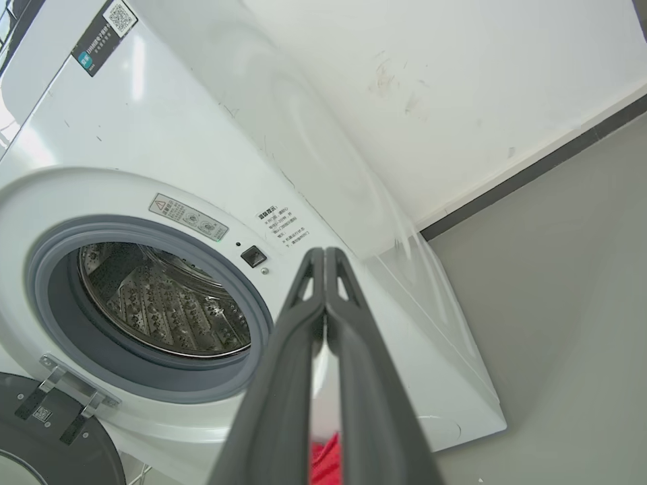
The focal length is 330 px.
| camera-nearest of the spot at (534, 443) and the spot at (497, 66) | spot at (534, 443) |
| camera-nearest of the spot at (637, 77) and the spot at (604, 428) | spot at (604, 428) |
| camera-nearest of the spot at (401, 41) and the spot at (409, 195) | spot at (401, 41) |
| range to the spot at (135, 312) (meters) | 0.73 |
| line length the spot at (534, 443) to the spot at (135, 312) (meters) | 0.79 |
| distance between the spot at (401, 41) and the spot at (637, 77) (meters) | 0.58 |
